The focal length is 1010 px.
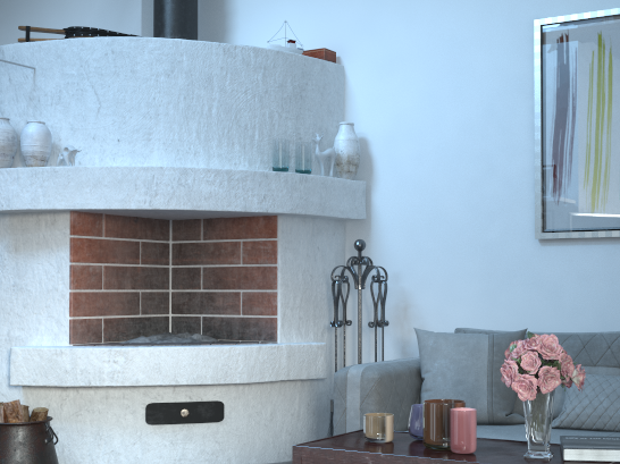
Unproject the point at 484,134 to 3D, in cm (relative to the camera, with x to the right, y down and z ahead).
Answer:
(97, -54, 558)

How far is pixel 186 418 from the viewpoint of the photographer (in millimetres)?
5371

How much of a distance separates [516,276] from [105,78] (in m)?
2.45

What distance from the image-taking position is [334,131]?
6.02m

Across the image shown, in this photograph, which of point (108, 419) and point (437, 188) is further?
point (437, 188)

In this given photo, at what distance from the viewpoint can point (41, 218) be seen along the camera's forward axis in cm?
552

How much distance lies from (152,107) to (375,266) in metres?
1.47

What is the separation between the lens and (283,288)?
5.65 m

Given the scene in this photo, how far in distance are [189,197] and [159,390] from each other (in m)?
1.03

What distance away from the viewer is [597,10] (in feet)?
17.2

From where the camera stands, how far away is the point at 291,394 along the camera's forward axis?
564 cm

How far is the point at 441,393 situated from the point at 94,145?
232cm

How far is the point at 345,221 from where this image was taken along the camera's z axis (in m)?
6.06

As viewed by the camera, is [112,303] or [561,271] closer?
[561,271]

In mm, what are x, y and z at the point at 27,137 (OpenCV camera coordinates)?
(-1460, -487, 5374)

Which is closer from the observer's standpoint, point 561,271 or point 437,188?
point 561,271

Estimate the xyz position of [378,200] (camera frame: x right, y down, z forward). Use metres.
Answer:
(0.41, -0.19, 5.94)

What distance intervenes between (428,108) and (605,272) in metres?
1.41

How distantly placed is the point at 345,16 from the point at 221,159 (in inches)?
50.4

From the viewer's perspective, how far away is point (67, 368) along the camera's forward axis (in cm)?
528

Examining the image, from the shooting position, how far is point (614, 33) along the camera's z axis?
16.9 ft
